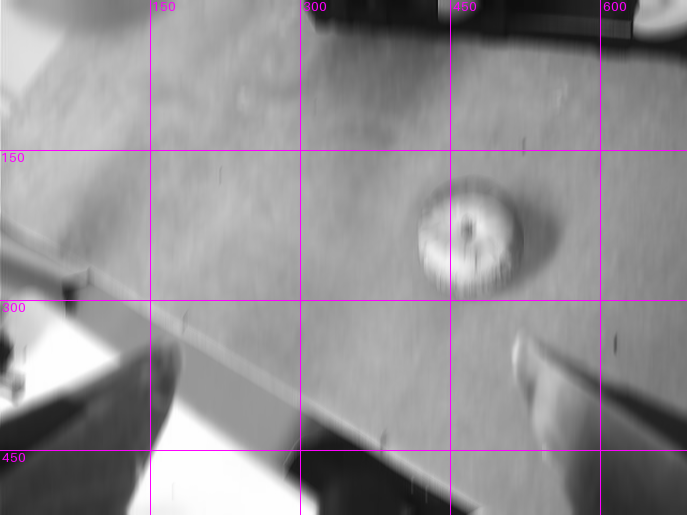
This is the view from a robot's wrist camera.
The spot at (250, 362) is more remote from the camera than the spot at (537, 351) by 27.7 centimetres.
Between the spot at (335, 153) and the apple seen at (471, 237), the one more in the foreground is the apple seen at (471, 237).
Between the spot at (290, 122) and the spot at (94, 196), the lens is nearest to the spot at (290, 122).
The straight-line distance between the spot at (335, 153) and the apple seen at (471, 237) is 19.9 centimetres.
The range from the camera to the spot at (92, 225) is 55.1 centimetres.
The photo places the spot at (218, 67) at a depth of 58.7 centimetres.
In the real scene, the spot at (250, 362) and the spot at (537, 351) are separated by 31.3 centimetres, point to point.
